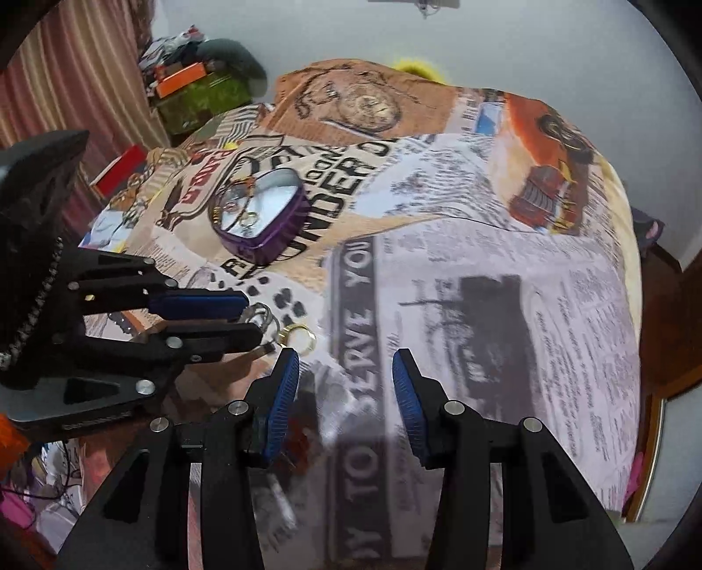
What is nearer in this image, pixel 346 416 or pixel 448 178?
pixel 346 416

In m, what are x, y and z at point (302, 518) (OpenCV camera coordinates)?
(-0.018, 0.101, 0.087)

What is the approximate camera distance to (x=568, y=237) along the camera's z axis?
21.1 cm

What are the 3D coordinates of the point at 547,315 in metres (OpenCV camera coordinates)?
(0.158, 0.020, 0.164)

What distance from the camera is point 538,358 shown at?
14.6cm

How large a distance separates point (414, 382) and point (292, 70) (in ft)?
5.548

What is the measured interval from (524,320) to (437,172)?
0.184 m

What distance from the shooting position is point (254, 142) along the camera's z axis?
1.528 ft

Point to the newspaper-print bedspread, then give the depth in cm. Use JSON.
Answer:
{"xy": [483, 285], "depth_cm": 17.1}

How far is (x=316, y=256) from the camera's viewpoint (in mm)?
186

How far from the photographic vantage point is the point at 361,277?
17.1 centimetres

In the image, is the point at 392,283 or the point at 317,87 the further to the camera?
the point at 317,87

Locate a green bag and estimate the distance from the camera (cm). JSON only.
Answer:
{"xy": [198, 92], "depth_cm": 102.5}

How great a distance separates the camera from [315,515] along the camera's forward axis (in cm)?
8.8

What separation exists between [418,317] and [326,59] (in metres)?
1.519

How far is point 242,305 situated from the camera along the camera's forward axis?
0.508ft

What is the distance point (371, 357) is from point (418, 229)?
10.2 centimetres

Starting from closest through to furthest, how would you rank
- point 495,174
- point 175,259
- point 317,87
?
1. point 175,259
2. point 495,174
3. point 317,87

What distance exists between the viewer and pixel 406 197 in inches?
9.73
